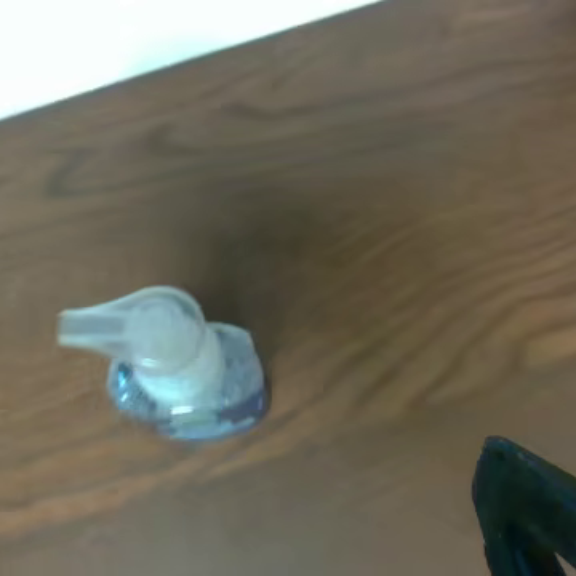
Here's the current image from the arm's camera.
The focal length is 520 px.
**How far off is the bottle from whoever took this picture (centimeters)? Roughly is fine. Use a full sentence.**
Measured from the camera, the bottle is 22 centimetres away.

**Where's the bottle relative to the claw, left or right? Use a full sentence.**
Horizontally, the bottle is offset from the gripper to the left.

